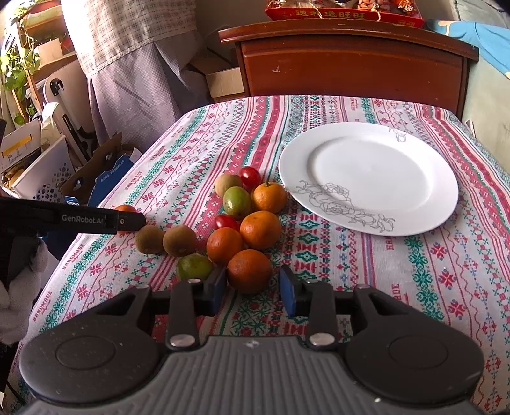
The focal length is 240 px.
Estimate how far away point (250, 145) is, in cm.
31.4
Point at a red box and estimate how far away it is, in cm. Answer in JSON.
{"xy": [277, 13], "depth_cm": 44.6}
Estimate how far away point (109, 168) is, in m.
0.573
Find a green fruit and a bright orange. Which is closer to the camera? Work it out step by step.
Green fruit: pixel (236, 199), depth ≈ 21.1 cm
Bright orange: pixel (248, 271), depth ≈ 15.4 cm
Compare the depths: 15.4 < 21.1
Closer to the camera: bright orange
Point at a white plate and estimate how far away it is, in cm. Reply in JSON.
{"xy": [374, 179], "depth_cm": 22.3}
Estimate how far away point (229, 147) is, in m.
0.318
